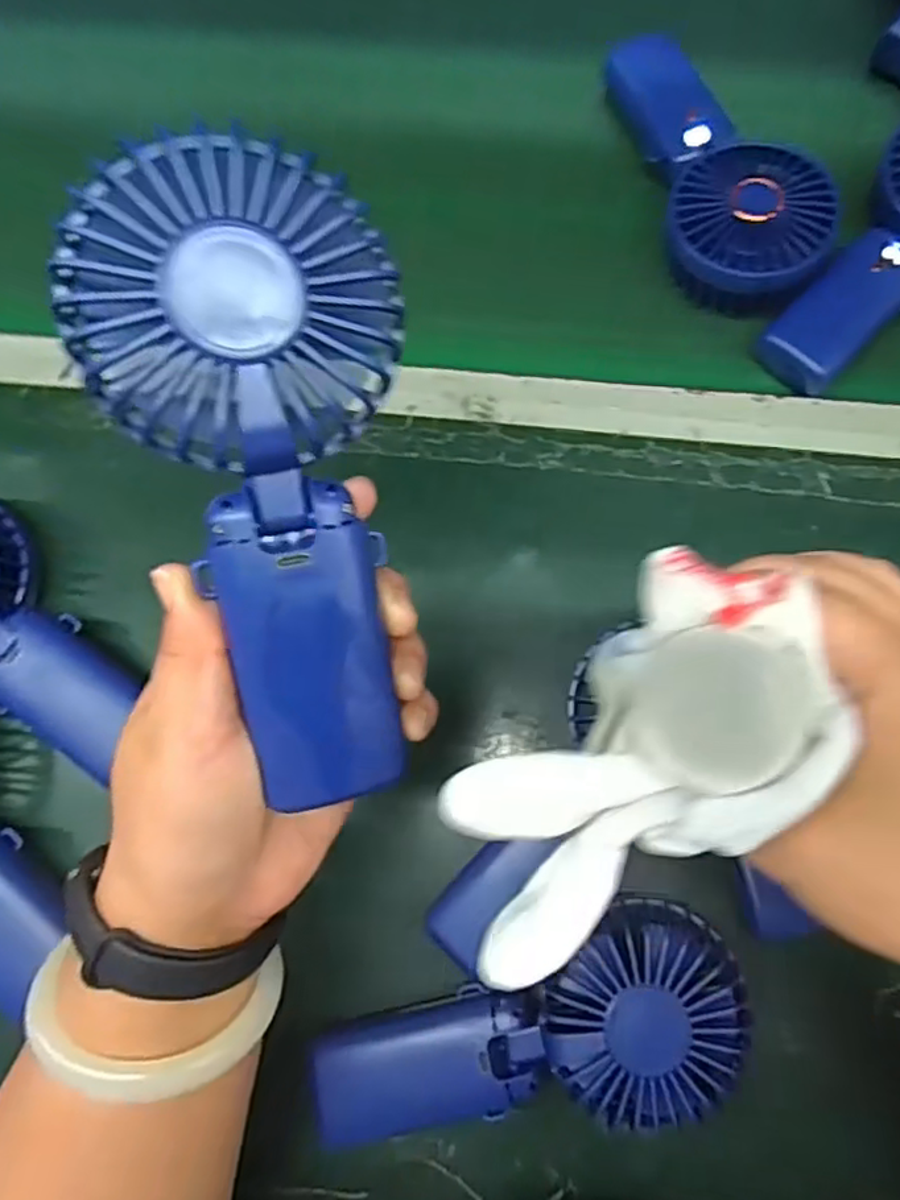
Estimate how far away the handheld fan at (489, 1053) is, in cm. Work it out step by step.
Endpoints: (312, 1048), (749, 1023)
Real span ≈ 18.5 cm
Apparent span = √((749 − 312)² + (1048 − 1023)²) = 438 px
Focal length ≈ 770 px
Depth = focal length × real span / apparent span = 770 × 18.5 / 438 = 32.5 cm
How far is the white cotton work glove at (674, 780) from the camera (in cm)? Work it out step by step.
Endpoints: (440, 819), (814, 590)
Real span ≈ 11.5 cm
Apparent span = √((814 − 440)² + (819 − 590)²) = 439 px
Depth = focal length × real span / apparent span = 770 × 11.5 / 439 = 20.2 cm
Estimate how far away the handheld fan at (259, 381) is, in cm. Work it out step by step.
Endpoints: (126, 150), (400, 770)
Real span ≈ 18.6 cm
Apparent span = √((400 − 126)² + (770 − 150)²) = 678 px
Depth = focal length × real span / apparent span = 770 × 18.6 / 678 = 21.1 cm
